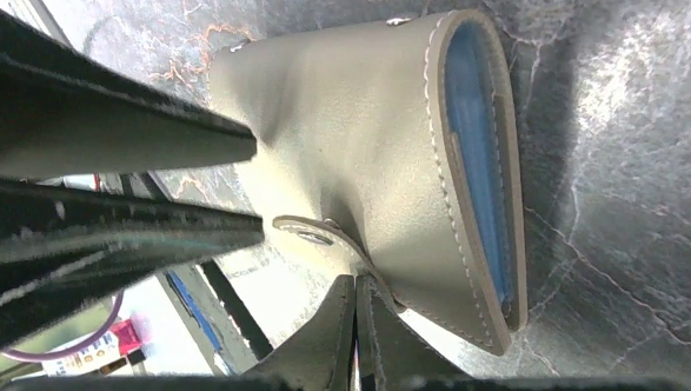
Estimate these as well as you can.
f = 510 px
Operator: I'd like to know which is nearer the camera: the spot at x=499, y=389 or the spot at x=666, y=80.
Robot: Closer: the spot at x=499, y=389
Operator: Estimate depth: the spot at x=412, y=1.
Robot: Depth: 11.6 cm.
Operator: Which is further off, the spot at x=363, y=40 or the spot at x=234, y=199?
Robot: The spot at x=234, y=199 sits farther back.
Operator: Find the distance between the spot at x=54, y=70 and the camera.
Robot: About 10.7 cm from the camera.
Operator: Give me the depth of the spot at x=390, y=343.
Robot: Approximately 9.0 cm.
